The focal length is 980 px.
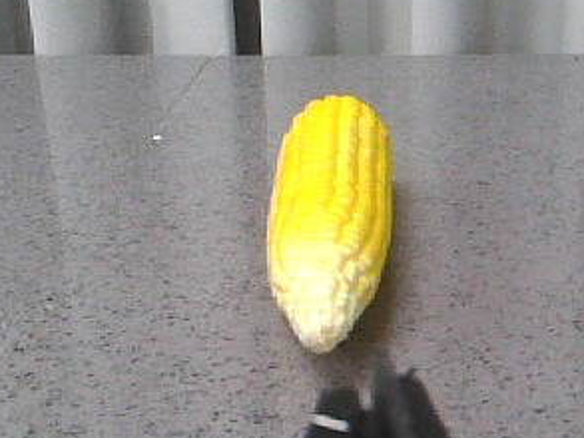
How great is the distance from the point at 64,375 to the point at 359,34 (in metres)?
0.47

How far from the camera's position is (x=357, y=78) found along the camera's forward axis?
67.6 centimetres

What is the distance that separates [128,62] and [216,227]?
327 mm

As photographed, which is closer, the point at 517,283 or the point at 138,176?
the point at 517,283

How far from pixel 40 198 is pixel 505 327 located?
0.24m

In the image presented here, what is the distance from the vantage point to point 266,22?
0.74 meters

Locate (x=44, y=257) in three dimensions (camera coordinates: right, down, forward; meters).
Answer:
(-0.102, 0.016, 0.416)

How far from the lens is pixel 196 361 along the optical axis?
1.090ft

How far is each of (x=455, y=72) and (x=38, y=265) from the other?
0.37 m

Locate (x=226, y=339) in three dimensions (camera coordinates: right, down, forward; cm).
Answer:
(-2.3, 4.2, 34.6)

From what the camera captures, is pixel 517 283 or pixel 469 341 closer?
pixel 469 341

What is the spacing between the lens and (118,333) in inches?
13.92

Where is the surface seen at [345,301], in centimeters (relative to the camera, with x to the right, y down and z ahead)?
(1.7, 2.6, 30.9)

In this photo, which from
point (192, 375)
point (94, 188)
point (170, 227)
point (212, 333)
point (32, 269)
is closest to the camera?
point (192, 375)

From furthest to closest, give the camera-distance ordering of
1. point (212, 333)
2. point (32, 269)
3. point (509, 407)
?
point (32, 269) → point (212, 333) → point (509, 407)

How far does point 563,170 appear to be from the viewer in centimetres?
48.9

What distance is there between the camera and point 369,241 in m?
0.34

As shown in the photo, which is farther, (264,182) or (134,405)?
(264,182)

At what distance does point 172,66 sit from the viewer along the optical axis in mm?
721

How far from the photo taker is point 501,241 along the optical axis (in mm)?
412

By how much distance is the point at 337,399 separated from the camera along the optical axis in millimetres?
110

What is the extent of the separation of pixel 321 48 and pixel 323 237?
43.8cm

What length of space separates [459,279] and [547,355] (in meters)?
0.06
